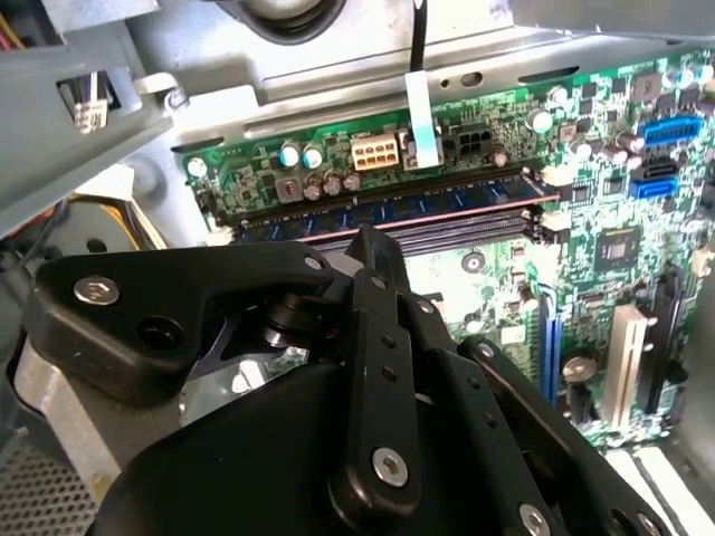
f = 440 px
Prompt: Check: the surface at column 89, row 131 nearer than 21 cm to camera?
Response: Yes

